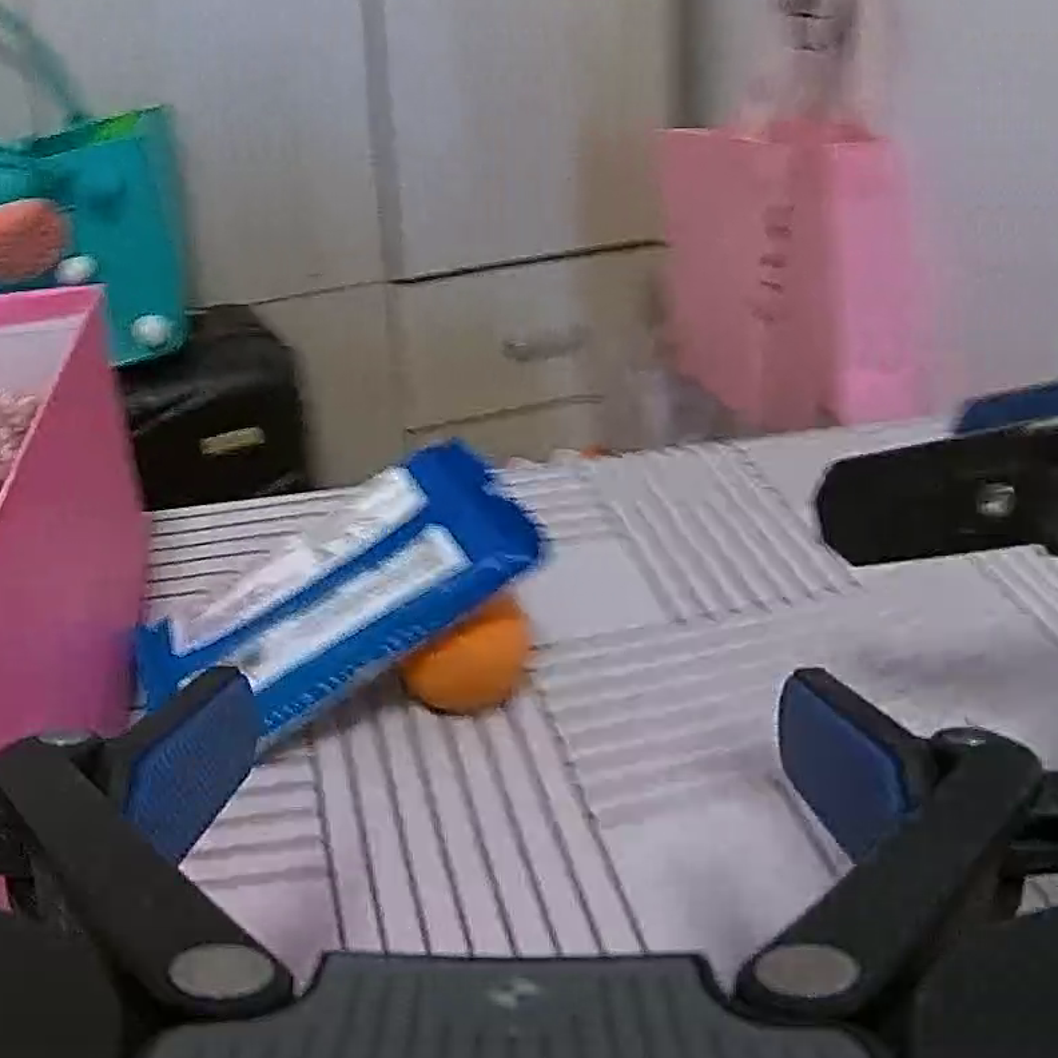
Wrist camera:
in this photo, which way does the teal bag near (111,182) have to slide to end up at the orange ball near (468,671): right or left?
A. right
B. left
A
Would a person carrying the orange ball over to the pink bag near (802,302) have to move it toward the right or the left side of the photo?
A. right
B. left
A
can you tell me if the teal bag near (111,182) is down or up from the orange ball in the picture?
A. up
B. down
A
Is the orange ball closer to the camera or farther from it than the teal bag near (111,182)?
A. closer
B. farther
A
